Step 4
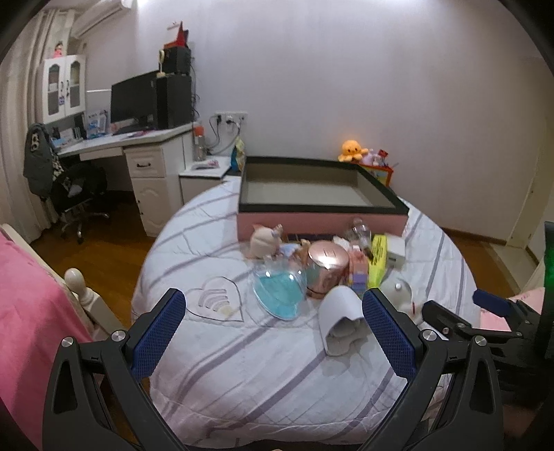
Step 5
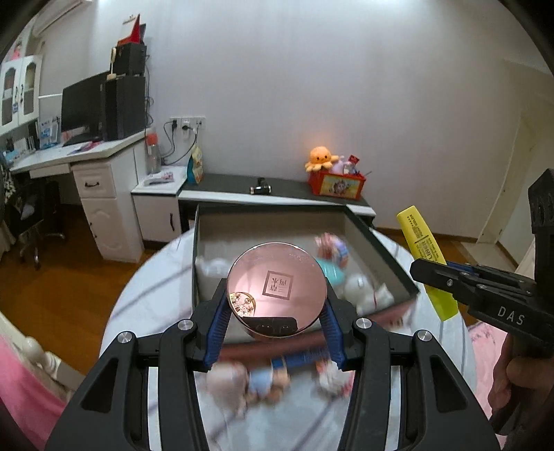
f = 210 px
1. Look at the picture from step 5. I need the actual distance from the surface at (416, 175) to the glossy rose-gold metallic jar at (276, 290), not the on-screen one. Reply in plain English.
The estimated distance from the glossy rose-gold metallic jar at (276, 290) to the surface at (416, 175) is 190.8 centimeters.
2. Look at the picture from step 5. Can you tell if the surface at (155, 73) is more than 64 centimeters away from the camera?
Yes.
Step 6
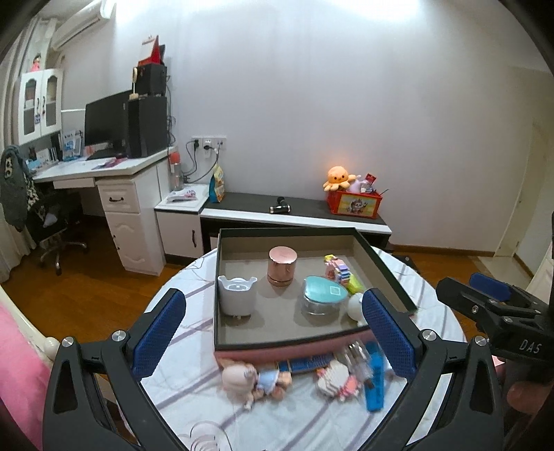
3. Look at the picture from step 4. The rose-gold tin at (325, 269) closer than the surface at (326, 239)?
Yes.
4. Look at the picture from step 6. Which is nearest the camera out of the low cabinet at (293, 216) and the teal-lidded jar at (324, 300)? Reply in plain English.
In the depth comparison of the low cabinet at (293, 216) and the teal-lidded jar at (324, 300), the closer one is the teal-lidded jar.
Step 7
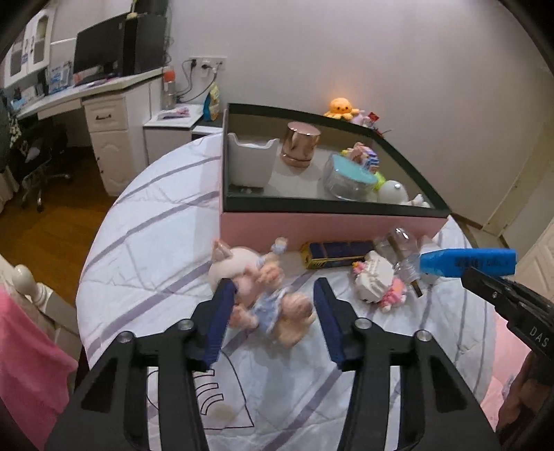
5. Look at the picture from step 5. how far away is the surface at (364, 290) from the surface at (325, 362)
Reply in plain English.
A string stretched from the surface at (325, 362) to the surface at (364, 290) would measure 10.3 centimeters.
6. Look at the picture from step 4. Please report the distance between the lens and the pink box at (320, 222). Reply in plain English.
Looking through the camera, the pink box at (320, 222) is about 30.3 centimeters away.
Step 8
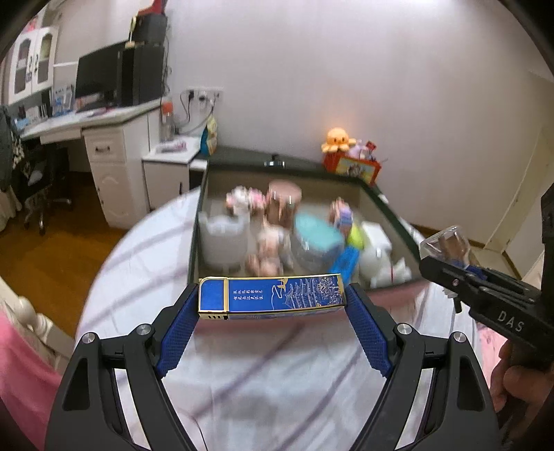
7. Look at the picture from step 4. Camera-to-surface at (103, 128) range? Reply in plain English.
The distance between the lens and the surface at (103, 128) is 141.6 centimeters.
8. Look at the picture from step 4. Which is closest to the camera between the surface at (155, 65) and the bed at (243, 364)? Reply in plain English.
Between the surface at (155, 65) and the bed at (243, 364), the lens is nearest to the bed at (243, 364).
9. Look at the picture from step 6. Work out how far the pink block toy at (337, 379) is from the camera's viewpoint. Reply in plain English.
From where the picture was taken, the pink block toy at (337, 379) is about 19.3 centimeters away.
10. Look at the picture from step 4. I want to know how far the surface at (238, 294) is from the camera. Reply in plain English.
The surface at (238, 294) is at a depth of 22.5 centimeters.
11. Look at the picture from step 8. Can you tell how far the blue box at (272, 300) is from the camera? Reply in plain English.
In camera coordinates, the blue box at (272, 300) has a depth of 10.3 centimeters.
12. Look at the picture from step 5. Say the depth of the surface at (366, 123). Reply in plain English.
The depth at the surface at (366, 123) is 124.9 centimeters.
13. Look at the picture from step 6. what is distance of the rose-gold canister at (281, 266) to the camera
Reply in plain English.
Relative to the camera, the rose-gold canister at (281, 266) sits at a depth of 32.8 centimeters.
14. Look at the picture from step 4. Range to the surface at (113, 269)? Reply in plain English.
The surface at (113, 269) lies at roughly 109.9 centimeters from the camera.
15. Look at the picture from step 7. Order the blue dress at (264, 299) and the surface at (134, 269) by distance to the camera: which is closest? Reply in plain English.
Comparing the blue dress at (264, 299) with the surface at (134, 269), the nearer to the camera is the blue dress at (264, 299).
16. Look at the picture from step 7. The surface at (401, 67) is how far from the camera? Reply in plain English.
The camera sees the surface at (401, 67) at a depth of 92.1 centimeters.
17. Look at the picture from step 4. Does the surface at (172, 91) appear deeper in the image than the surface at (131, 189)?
No.
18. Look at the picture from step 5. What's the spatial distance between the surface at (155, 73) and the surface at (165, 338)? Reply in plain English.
The Euclidean distance from the surface at (155, 73) to the surface at (165, 338) measures 154.1 centimeters.
